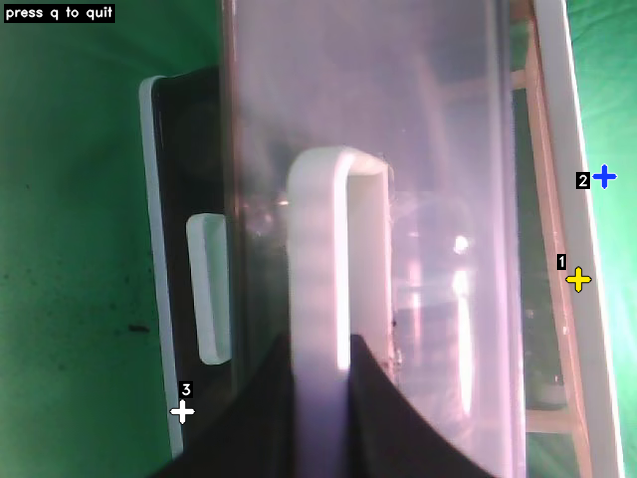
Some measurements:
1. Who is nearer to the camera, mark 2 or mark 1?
mark 1
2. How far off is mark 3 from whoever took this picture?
34.8 centimeters
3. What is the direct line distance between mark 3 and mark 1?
27.1 centimeters
